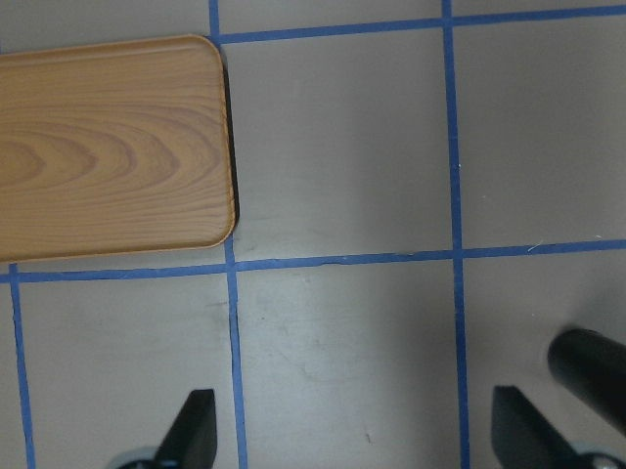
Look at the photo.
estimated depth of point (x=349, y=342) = 48.6 centimeters
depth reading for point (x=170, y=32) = 47.6 centimeters
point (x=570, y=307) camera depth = 47.7 centimeters
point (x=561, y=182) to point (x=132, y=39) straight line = 47.4 centimeters
